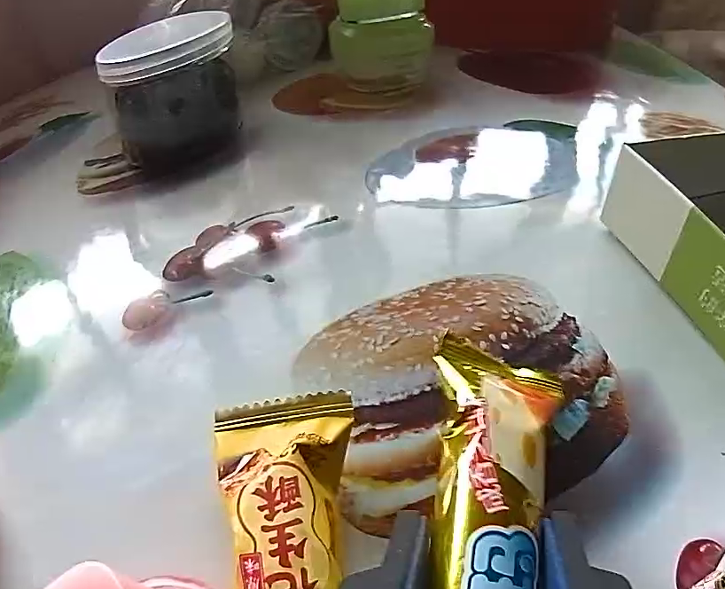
What is the Euclidean distance between the green jar at column 381, row 27 and the shorter gold packet at column 284, row 506? [m] Answer in a sentence.
The shorter gold packet at column 284, row 506 lies at a distance from the green jar at column 381, row 27 of about 0.248 meters.
What's the depth to the dark jar at column 168, row 89? [m] Answer in a sentence.
The dark jar at column 168, row 89 has a depth from the camera of 0.238 meters.
The green jar at column 381, row 27 is how far from the camera? [m] Answer in a sentence.
The distance from the camera to the green jar at column 381, row 27 comes out to 0.270 meters.
Tell me if the spot at pixel column 249, row 120 is farther away than the shorter gold packet at column 284, row 506.
yep
How far are the spot at pixel column 229, row 453 and the spot at pixel column 249, row 120 from each other? [m] Answer in a sentence.
The estimated distance from the spot at pixel column 249, row 120 to the spot at pixel column 229, row 453 is 0.203 meters.
Which is nearer in depth, the spot at pixel column 603, row 309 or the spot at pixel column 392, row 119? Answer in a sentence.
Of the spot at pixel column 392, row 119 and the spot at pixel column 603, row 309, the one nearer the lens is the spot at pixel column 603, row 309.
